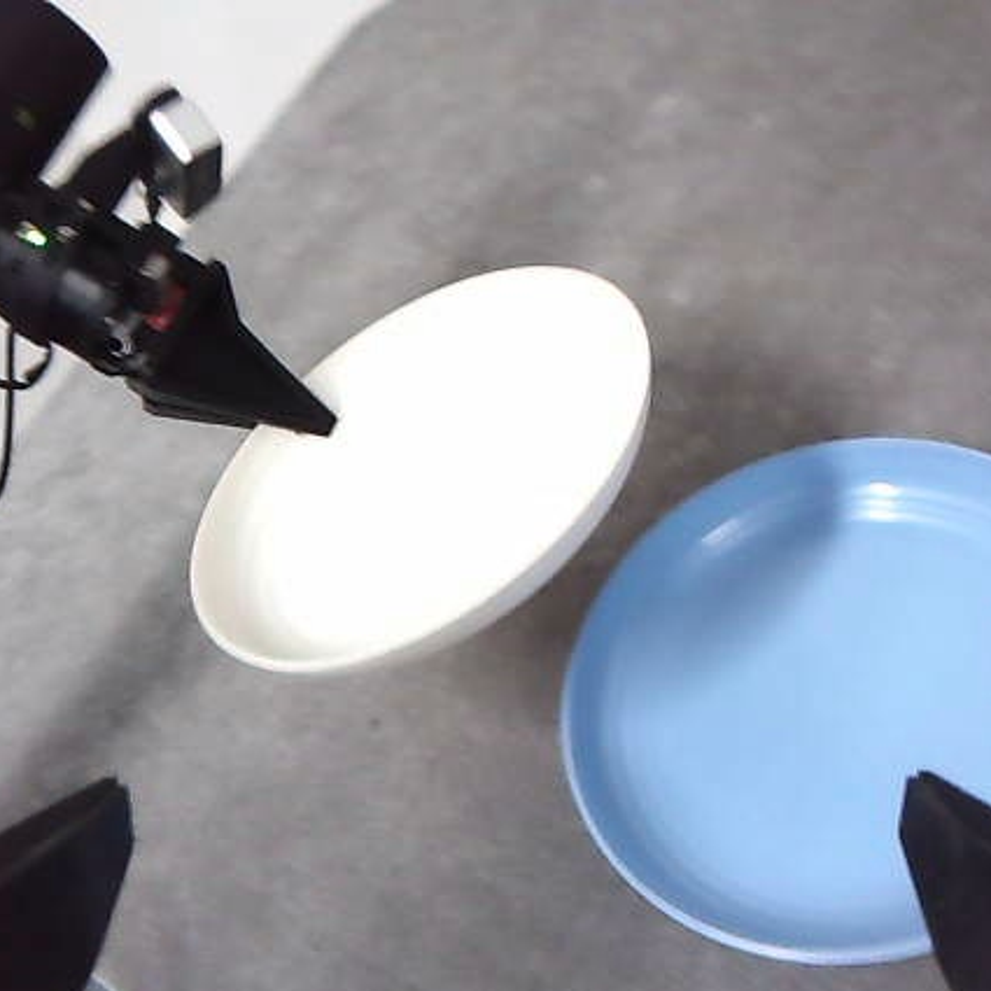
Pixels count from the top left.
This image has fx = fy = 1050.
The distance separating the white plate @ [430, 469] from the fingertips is twelve inches.
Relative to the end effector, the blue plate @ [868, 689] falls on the right.
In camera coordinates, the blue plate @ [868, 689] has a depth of fifteen inches.
